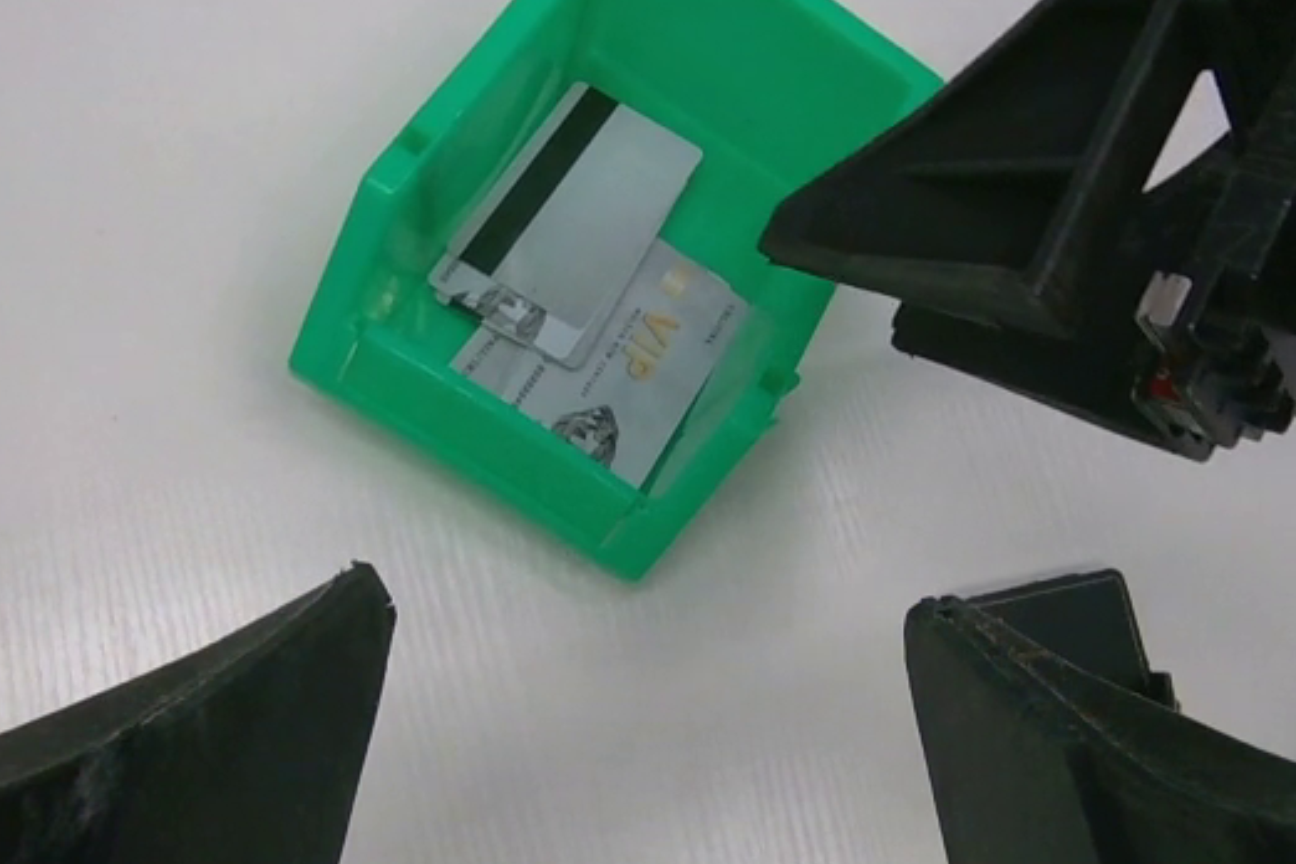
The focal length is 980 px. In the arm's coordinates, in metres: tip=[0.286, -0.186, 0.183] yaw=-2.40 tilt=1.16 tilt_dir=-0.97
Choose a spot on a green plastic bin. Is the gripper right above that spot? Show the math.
Green plastic bin: pixel (656, 1)
Spot straight below the gripper: (496, 687)
Offset right in the image ≈ 0.033 m
Offset up in the image ≈ 0.215 m
Image right, in the arm's axes = (cos(yaw), sin(yaw)) = (cos(-2.40), sin(-2.40)) = (-0.737, -0.675)
Image up, in the arm's axes = (-sin(yaw), cos(yaw)) = (0.675, -0.737)
Move = offset right · image right + offset up · image up = 0.033 · (-0.737, -0.675) + 0.215 · (0.675, -0.737) = (0.121, -0.181) m
Target = tip + move = (0.286, -0.186) + (0.121, -0.181) = (0.407, -0.367) m
Distance to move = √(0.121² + (-0.181)²) = 0.218 m
Lined up (within 0.02 m)? 0.218 ≥ 0.02, so no
